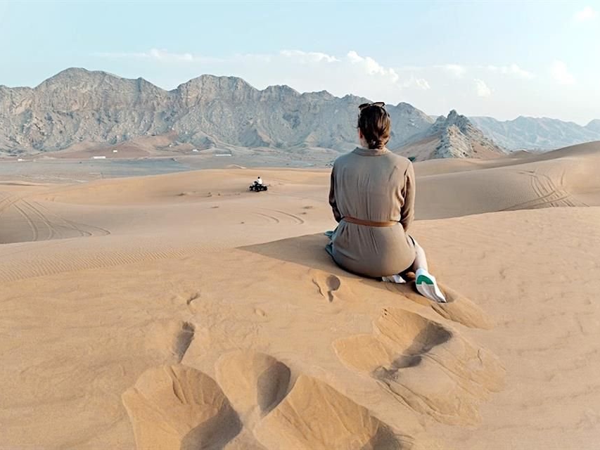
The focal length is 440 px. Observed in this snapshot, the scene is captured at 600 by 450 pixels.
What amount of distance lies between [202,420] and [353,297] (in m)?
1.66

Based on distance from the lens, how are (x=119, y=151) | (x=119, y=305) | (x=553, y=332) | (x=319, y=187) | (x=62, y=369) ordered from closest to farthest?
(x=62, y=369)
(x=119, y=305)
(x=553, y=332)
(x=319, y=187)
(x=119, y=151)

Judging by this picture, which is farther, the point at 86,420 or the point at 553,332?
the point at 553,332

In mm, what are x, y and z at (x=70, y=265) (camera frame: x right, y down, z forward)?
(-1833, 324, 3560)

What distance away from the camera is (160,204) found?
14.1 meters

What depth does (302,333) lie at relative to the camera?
9.68ft

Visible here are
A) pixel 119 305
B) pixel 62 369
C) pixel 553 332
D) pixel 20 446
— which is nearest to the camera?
pixel 20 446

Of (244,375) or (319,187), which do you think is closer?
(244,375)

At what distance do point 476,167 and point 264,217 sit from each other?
1596cm

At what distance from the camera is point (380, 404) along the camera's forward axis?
7.94 ft

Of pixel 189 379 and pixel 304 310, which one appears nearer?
pixel 189 379

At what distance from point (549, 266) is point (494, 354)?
8.34 ft

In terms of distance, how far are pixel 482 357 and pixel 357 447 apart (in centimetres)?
136

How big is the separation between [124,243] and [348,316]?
7.85ft

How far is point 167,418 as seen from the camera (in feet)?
7.37

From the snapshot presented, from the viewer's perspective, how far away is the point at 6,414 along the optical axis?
82.3 inches

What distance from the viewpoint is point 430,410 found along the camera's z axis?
245 cm

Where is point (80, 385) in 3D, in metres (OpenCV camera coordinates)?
(-1.14, 0.83, 2.30)

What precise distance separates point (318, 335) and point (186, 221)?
7528 millimetres

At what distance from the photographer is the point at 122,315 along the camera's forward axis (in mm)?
2903

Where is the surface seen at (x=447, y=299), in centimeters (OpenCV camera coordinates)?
(132, 67, 388)

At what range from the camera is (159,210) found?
455 inches

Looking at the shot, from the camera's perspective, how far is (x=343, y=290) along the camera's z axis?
3.63 m
